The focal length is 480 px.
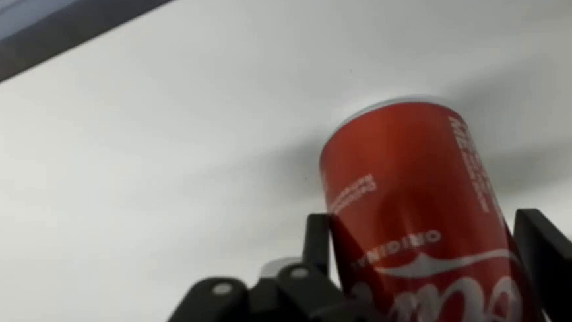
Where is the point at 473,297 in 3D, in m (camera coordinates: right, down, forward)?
(0.049, 0.036, 0.121)

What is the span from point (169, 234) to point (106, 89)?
0.082 metres

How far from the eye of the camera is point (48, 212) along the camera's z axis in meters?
0.186

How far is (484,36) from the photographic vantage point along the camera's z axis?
138 millimetres

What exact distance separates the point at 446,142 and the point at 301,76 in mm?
50

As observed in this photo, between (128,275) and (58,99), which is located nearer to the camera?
(58,99)

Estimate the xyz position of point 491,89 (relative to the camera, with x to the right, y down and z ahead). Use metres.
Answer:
(0.068, -0.024, 0.156)

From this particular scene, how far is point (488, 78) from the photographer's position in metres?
0.152

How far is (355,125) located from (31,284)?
0.556ft

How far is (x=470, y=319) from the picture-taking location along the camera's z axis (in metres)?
0.119

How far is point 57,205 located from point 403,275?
0.127 m

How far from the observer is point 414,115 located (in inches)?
6.04

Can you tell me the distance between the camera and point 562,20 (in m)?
0.136

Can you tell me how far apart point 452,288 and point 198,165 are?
95mm

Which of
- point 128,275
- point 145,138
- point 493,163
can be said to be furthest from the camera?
point 128,275

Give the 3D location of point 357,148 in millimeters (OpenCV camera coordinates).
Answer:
(23, -4, 155)

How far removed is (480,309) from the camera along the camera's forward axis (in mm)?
120

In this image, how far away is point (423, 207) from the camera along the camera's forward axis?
135mm

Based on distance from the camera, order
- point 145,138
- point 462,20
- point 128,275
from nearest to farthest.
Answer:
point 462,20
point 145,138
point 128,275

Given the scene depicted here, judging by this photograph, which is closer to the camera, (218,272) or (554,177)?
(554,177)

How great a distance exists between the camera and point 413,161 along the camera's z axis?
0.144 metres

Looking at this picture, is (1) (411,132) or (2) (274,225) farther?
(2) (274,225)

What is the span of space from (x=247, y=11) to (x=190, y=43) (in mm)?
18
